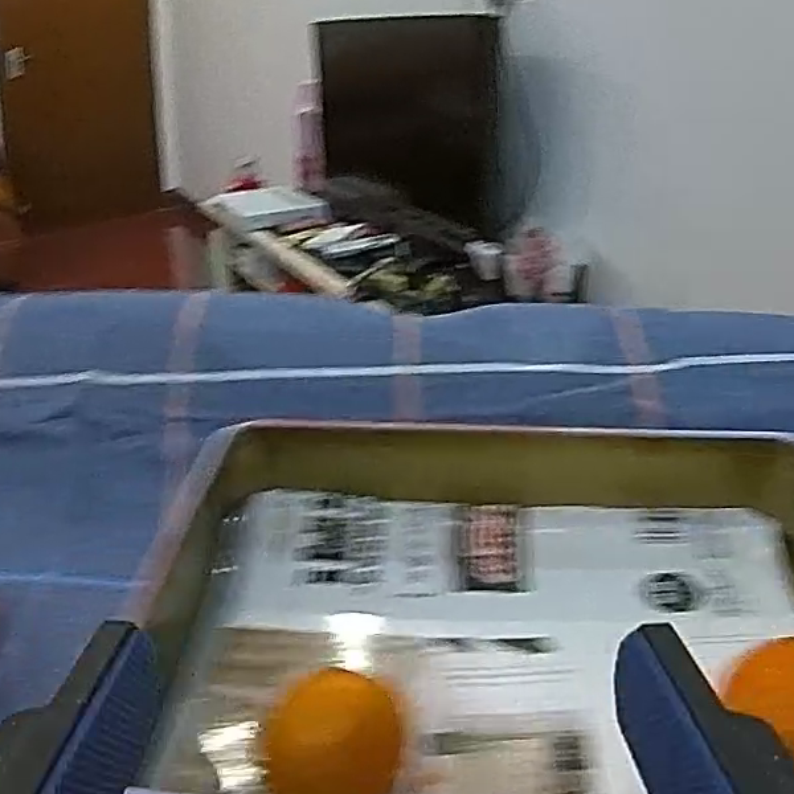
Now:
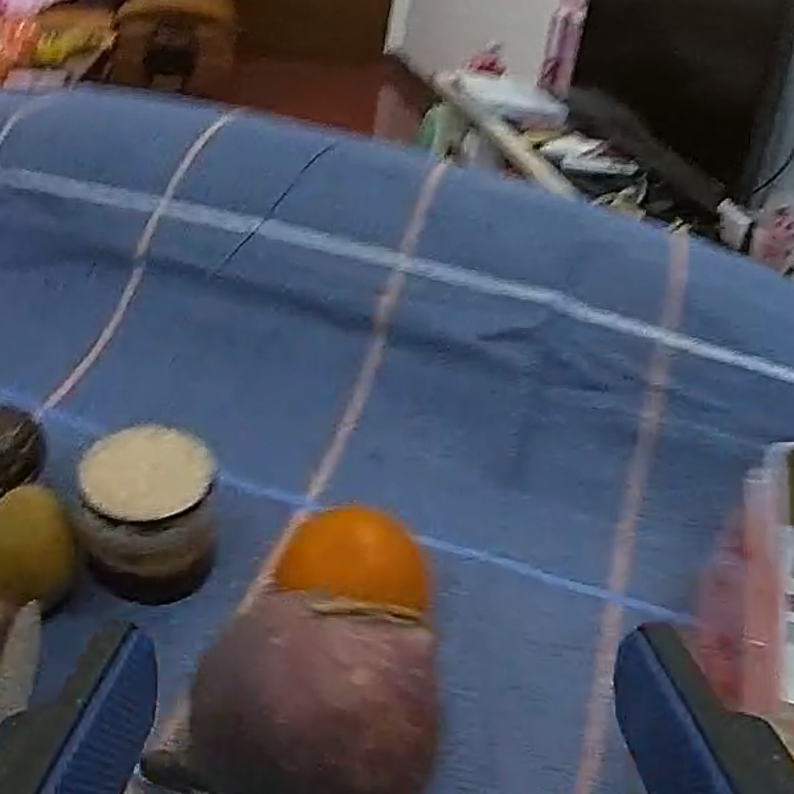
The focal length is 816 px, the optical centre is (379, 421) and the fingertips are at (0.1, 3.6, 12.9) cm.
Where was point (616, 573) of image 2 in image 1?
[141, 566]
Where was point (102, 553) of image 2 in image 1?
out of view
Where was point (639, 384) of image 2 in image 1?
[161, 420]
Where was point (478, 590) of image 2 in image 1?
[41, 602]
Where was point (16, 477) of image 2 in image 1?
out of view
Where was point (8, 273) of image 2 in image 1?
out of view
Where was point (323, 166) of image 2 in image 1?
out of view
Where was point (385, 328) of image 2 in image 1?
out of view
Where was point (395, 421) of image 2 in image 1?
out of view
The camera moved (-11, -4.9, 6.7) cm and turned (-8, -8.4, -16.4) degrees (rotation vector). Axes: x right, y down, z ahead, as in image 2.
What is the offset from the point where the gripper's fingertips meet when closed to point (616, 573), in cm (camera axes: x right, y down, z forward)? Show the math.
Match in image 1: (141, 566)
Lens distortion: small
With the camera's turn undone = (141, 566) rotated by (8, 8.4, 16.4) degrees = (253, 396)
Shift in x = 253 − 616 = -363 px
Pixels from centre = 253 − 379 = -126 px
Depth = (focal length × move right − pixels from centre × move ahead) / shift = (816 × (-11) − (-126) × 6.7) / (-363) = (-8976 − (-844.2)) / (-363) = -8131.8 / (-363) = 22.4 cm
Right of the camera ≈ 6.8 cm
Down from the camera ≈ 4.4 cm
Offset = (right, down, depth) − fingertips = (6.8, 4.4, 22.4) − (0.1, 3.6, 12.9) = (6.7, 0.8, 9.5) cm
Between the fingers? no
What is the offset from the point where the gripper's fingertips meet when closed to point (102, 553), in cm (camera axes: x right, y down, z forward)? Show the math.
Match in image 1: out of view, so can't triangulate
Estimated depth ≈ 18.0 cm
Right of the camera ≈ -6.4 cm
Down from the camera ≈ 3.1 cm
Offset = (right, down, depth) − fingertips = (-6.4, 3.1, 18.0) − (0.1, 3.6, 12.9) = (-6.5, -0.5, 5.1) cm
Between the fingers? no
